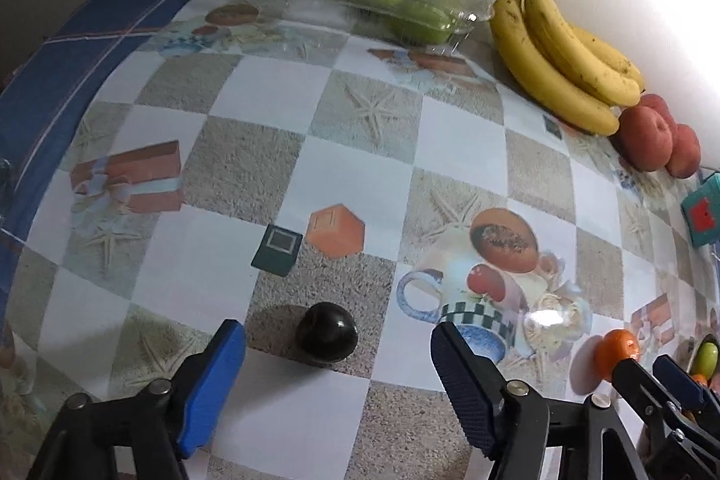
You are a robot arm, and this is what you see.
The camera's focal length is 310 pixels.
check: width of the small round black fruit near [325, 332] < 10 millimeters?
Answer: no
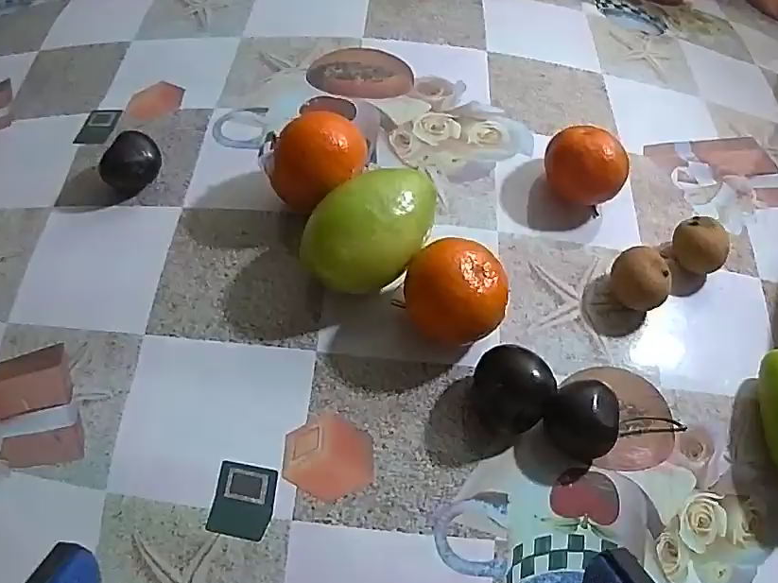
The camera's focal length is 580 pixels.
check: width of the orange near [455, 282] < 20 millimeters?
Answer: no
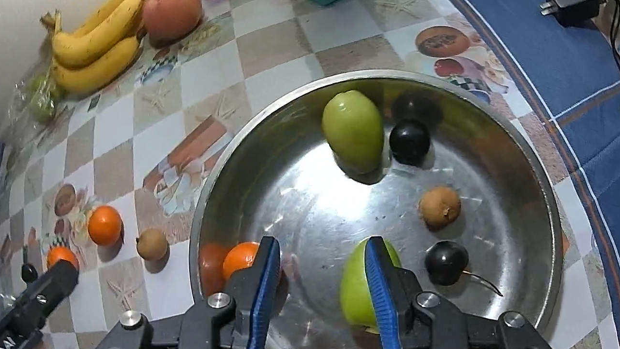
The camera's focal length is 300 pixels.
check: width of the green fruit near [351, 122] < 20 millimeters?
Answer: no
